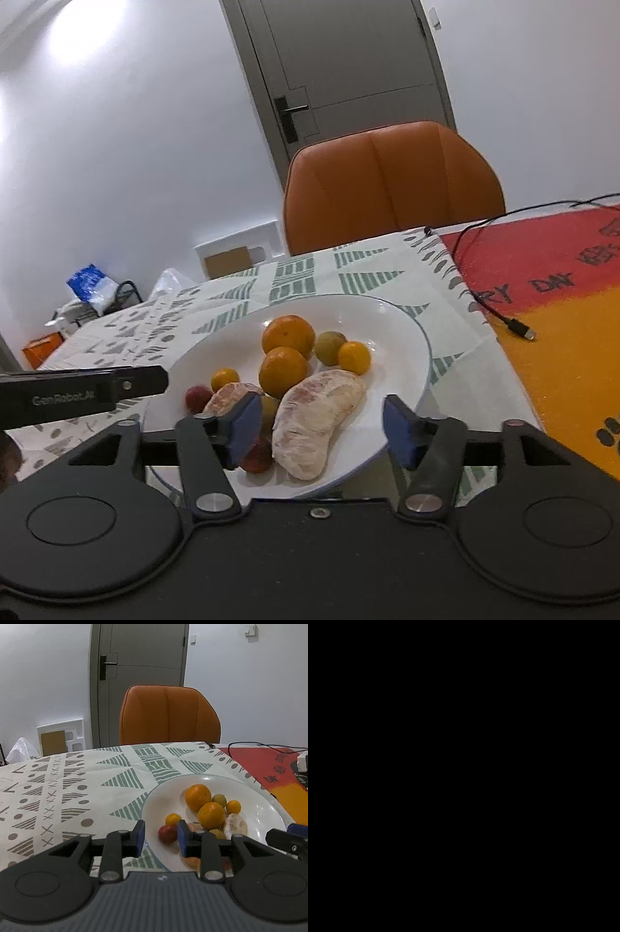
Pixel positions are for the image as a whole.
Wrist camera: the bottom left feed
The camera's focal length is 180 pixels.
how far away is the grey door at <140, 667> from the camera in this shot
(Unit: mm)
1351
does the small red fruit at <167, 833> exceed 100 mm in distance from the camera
Yes.
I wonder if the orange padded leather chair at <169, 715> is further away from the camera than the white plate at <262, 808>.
Yes.
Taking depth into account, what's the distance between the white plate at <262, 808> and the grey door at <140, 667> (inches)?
61
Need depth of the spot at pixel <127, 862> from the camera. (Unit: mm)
191
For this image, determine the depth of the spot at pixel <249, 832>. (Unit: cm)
22
